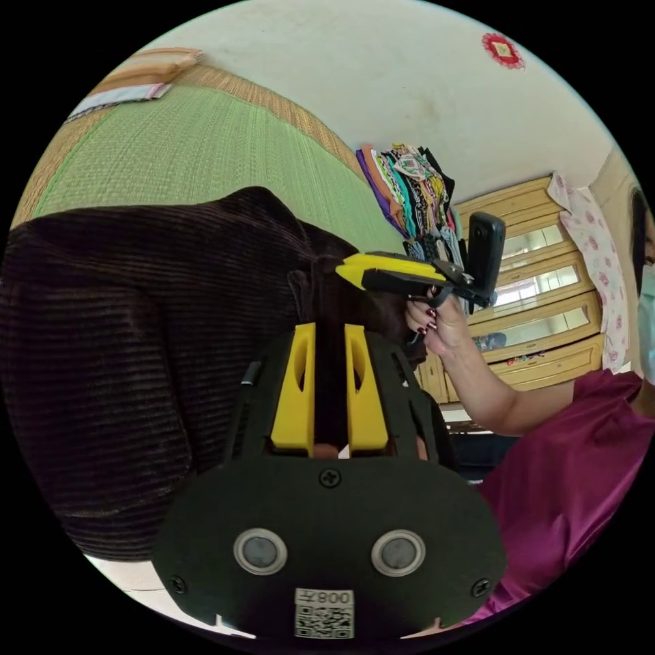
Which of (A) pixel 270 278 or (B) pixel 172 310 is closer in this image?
(B) pixel 172 310

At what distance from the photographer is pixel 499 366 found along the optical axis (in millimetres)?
1545

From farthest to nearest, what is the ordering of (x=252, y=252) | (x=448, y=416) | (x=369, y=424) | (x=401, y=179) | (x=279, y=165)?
1. (x=448, y=416)
2. (x=401, y=179)
3. (x=279, y=165)
4. (x=252, y=252)
5. (x=369, y=424)

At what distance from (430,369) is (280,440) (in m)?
2.47

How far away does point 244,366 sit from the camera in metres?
0.18

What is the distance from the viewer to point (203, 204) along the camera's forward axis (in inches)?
6.24

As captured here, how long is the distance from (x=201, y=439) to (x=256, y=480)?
12.0cm

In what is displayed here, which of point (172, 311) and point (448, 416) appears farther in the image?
point (448, 416)

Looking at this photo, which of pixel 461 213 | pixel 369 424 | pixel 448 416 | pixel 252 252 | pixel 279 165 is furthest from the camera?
pixel 448 416

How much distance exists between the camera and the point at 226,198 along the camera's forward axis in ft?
0.60

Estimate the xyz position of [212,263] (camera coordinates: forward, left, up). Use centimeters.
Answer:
(16.7, 12.0, 7.2)

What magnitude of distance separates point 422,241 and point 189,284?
1.09 meters

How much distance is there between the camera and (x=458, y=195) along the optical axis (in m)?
1.41

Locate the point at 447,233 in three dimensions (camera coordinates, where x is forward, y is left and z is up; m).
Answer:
(0.787, -0.591, 0.510)

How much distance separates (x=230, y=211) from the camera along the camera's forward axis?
0.607 feet

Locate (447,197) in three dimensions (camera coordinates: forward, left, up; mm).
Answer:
(680, -561, 654)

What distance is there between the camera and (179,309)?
13.3 centimetres

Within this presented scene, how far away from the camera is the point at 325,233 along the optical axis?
0.31m

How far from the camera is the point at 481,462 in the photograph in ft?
2.63

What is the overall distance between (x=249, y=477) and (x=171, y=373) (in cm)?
12.3

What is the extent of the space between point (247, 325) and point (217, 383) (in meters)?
0.07

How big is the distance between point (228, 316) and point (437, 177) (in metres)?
1.07

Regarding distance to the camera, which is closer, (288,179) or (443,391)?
(288,179)
